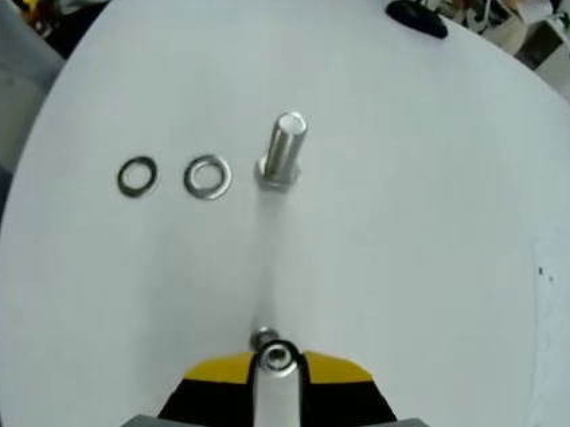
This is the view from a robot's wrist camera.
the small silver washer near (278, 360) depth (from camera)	0.121 meters
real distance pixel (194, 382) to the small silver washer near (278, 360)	0.056 meters
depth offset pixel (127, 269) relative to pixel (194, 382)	0.102 meters
